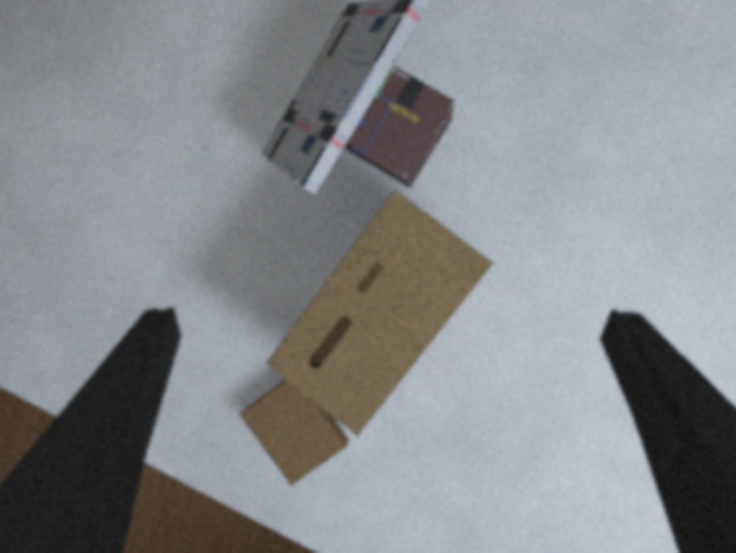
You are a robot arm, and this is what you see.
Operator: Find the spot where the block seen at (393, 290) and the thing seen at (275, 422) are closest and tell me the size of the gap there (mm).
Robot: 16
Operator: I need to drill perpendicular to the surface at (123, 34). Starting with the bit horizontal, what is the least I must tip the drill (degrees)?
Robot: 90
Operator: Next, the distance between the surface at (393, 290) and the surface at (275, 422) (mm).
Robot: 130
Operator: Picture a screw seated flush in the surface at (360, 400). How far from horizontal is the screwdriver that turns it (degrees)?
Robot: 90
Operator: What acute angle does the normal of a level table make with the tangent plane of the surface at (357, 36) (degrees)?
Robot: 35
